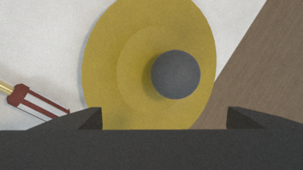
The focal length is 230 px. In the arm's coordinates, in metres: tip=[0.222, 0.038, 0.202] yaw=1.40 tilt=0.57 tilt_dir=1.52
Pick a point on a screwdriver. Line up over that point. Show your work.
Screwdriver: at (33, 102)
Spot straight below the gripper: (98, 83)
Error right in the picture ≈ -0.066 m
Error up in the picture ≈ -0.008 m
Picture right, in the arm's axes = (cos(yaw), sin(yaw)) = (cos(1.40), sin(1.40)) = (0.170, 0.985)
Picture up, in the arm's axes = (-sin(yaw), cos(yaw)) = (-0.985, 0.170)
Move = error right × picture right + error up × picture up = -0.066 × (0.170, 0.985) + (-0.008) × (-0.985, 0.170) = (-0.003, -0.066) m
Target = tip + move = (0.222, 0.038) + (-0.003, -0.066) = (0.219, -0.028) m
Length of the move = √((-0.003)² + (-0.066)²) = 0.066 m
Lined up before the move (within 0.02 m)? 0.066 ≥ 0.02, so no
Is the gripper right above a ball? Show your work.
Ball: at (175, 74)
Spot straight below the gripper: (98, 83)
Error right in the picture ≈ 0.071 m
Error up in the picture ≈ 0.009 m
Picture right, in the arm's axes = (cos(yaw), sin(yaw)) = (cos(1.40), sin(1.40)) = (0.170, 0.985)
Picture up, in the arm's axes = (-sin(yaw), cos(yaw)) = (-0.985, 0.170)
Move = error right × picture right + error up × picture up = 0.071 × (0.170, 0.985) + 0.009 × (-0.985, 0.170) = (0.003, 0.071) m
Target = tip + move = (0.222, 0.038) + (0.003, 0.071) = (0.225, 0.109) m
Length of the move = √(0.003² + 0.071²) = 0.071 m
Lined up (within 0.02 m)? 0.071 ≥ 0.02, so no
